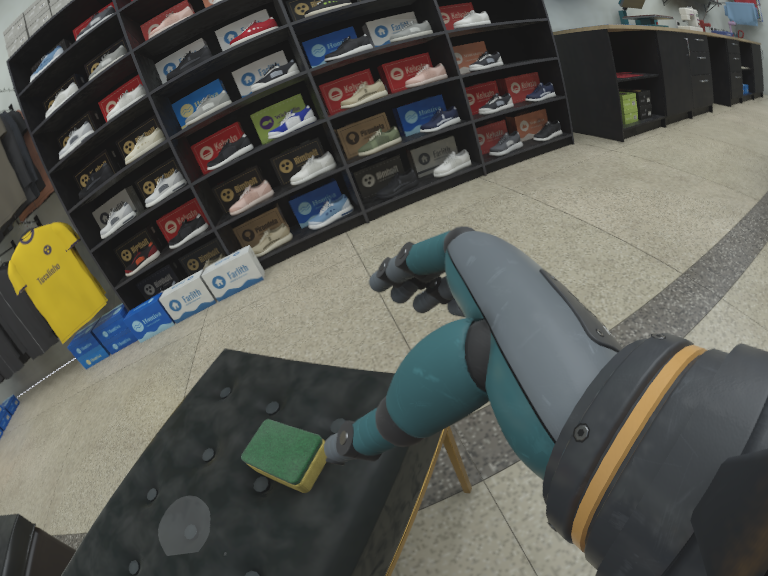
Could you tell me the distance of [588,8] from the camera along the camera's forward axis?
195.0cm

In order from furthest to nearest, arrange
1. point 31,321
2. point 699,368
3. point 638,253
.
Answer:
point 31,321, point 638,253, point 699,368

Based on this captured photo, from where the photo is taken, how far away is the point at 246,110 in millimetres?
1833

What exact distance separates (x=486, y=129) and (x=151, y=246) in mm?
2378

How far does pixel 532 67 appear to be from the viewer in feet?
6.985

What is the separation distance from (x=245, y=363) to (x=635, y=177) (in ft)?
6.775

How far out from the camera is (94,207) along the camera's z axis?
174.3cm

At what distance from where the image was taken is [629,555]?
34mm

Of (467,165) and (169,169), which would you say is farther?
(467,165)

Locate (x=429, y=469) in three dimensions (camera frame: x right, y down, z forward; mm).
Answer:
(64, 254, 432)

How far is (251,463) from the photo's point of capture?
340mm

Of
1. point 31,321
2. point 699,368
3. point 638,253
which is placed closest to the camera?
point 699,368

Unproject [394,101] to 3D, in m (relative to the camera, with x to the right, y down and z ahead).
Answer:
(0.070, -1.245, 2.059)

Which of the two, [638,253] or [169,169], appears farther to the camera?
[169,169]

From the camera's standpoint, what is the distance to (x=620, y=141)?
2.000 m

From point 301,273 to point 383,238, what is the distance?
1.583 feet

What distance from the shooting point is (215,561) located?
0.266 m

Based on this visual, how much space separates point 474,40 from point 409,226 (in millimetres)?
1531

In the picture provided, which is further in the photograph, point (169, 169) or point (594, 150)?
point (594, 150)

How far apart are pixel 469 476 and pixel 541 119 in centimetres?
253.4

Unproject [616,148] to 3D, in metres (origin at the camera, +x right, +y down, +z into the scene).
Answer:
(1.663, -0.998, 1.919)

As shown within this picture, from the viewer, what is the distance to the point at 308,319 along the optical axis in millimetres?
1429

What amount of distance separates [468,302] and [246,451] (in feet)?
1.207
